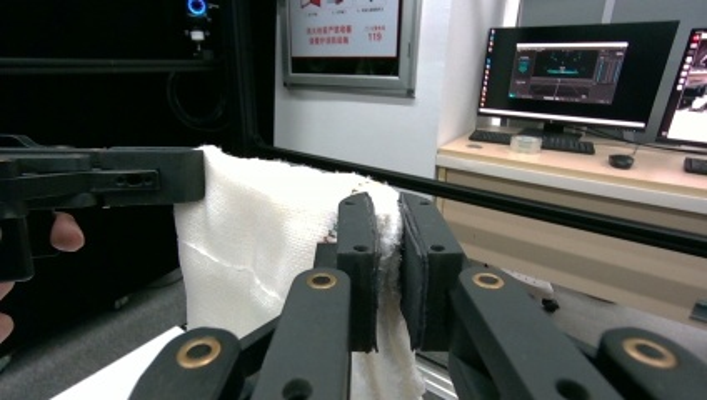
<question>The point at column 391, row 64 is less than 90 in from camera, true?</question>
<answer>Yep.</answer>
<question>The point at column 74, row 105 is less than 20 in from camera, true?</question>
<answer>Nope.</answer>
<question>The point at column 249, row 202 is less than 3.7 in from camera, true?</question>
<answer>Nope.</answer>
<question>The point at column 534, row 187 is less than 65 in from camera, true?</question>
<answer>Yep.</answer>
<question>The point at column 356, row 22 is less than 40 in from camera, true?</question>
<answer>Nope.</answer>
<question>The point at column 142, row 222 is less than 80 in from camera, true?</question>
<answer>Yep.</answer>
